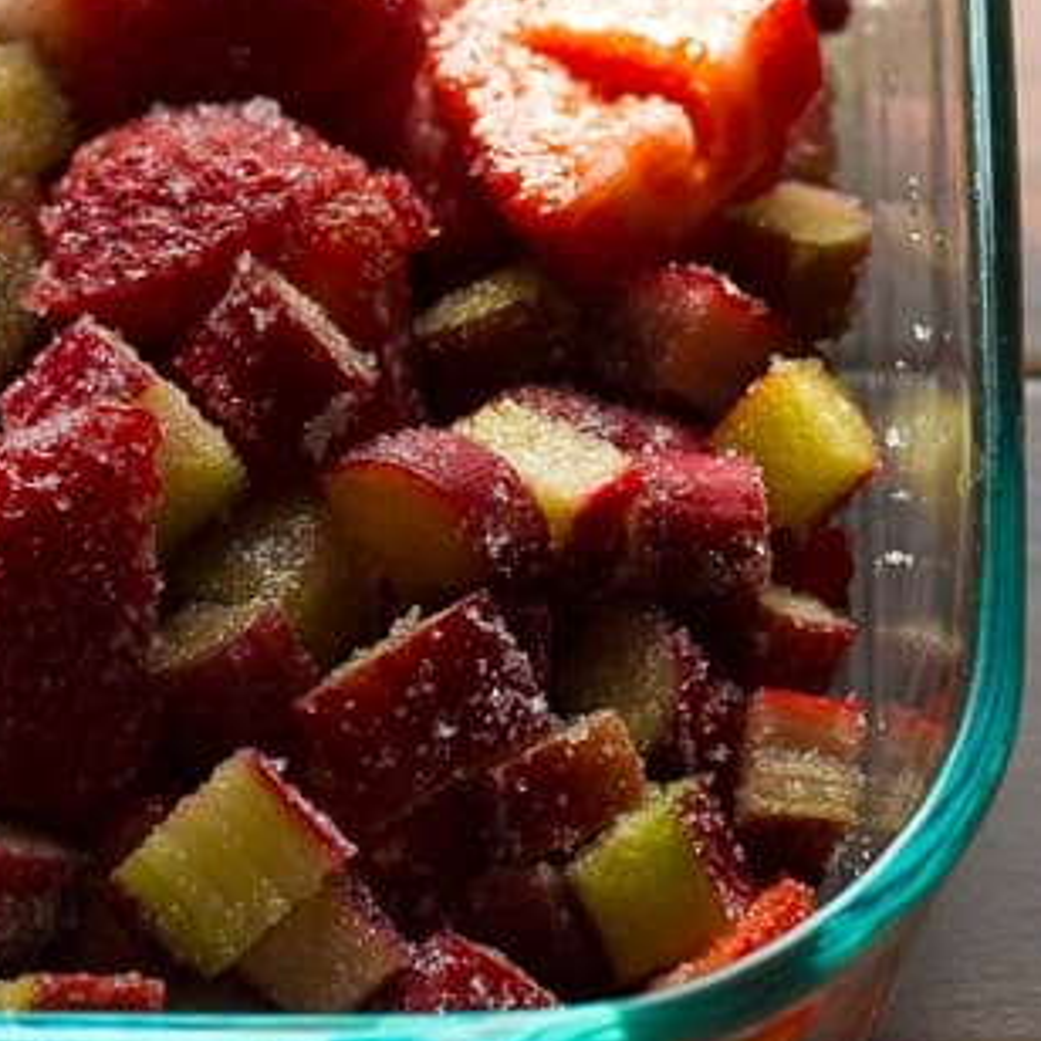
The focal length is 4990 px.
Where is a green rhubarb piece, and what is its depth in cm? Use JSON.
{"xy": [228, 863], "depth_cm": 39.6}
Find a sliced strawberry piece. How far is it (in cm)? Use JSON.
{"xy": [1, 620], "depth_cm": 39.8}
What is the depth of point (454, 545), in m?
0.414
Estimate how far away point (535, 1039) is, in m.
0.366
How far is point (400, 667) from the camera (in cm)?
40.4
